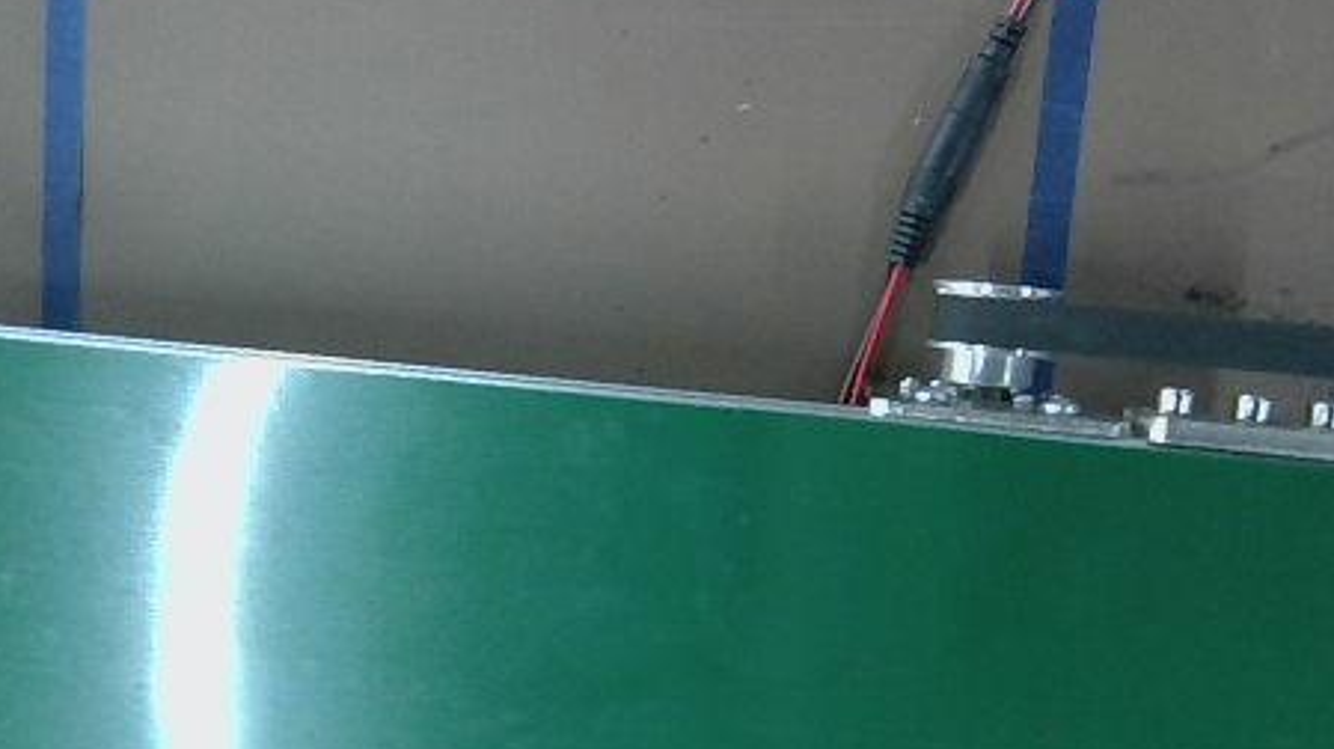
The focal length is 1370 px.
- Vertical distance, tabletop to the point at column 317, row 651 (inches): 2.7
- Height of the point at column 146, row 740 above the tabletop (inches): 2.7
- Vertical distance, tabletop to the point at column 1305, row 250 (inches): 0.0
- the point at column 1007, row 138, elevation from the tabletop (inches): 0.0
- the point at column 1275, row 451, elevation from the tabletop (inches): 2.7
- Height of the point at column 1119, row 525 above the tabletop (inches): 2.7
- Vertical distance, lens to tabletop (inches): 13.2
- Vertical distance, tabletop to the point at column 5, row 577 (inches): 2.7
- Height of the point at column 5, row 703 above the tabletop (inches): 2.7
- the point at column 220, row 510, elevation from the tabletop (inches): 2.7
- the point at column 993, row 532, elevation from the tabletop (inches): 2.7
